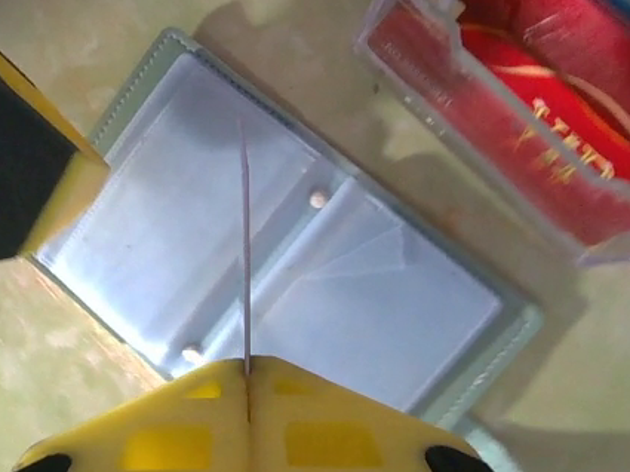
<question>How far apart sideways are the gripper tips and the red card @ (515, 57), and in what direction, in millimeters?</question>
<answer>73 mm right</answer>
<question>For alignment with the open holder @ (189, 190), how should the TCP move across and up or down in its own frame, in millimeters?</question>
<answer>18 mm left, 21 mm down</answer>
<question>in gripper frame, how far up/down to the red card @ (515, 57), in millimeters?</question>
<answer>33 mm up</answer>
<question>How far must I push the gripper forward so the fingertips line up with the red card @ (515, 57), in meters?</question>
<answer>~0.082 m</answer>
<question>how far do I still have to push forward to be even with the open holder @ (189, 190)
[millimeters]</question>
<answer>~109 mm</answer>
